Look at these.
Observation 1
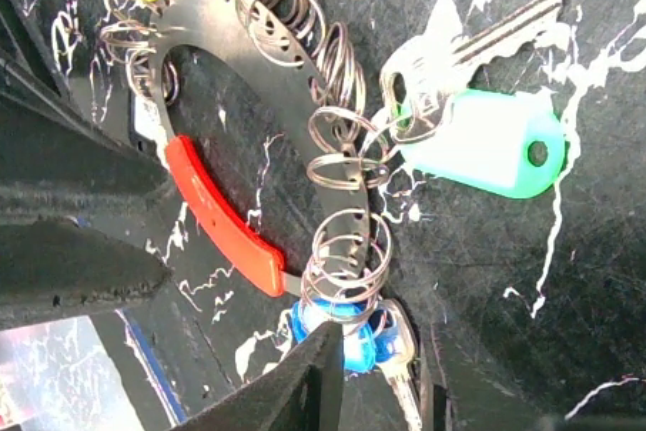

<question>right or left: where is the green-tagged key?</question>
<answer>Right.</answer>
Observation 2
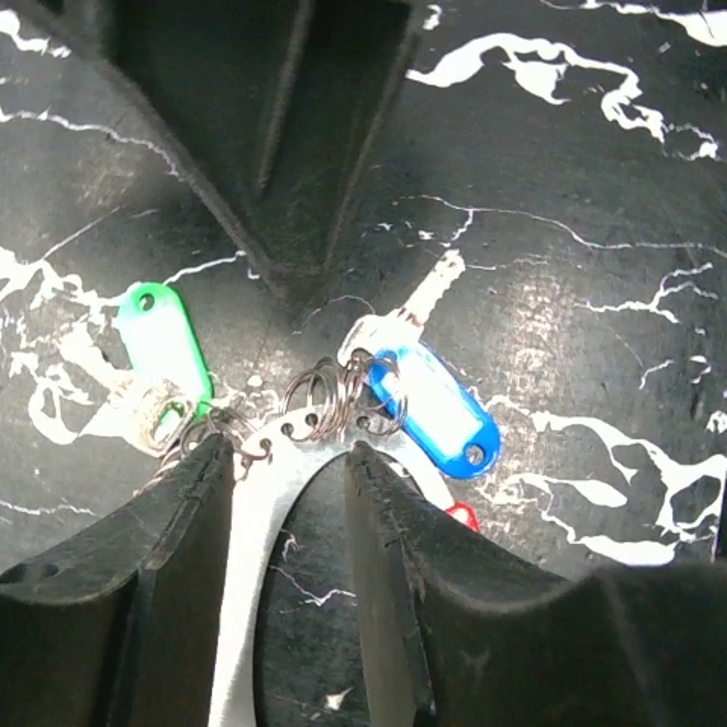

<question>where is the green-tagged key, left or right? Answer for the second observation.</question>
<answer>Left.</answer>
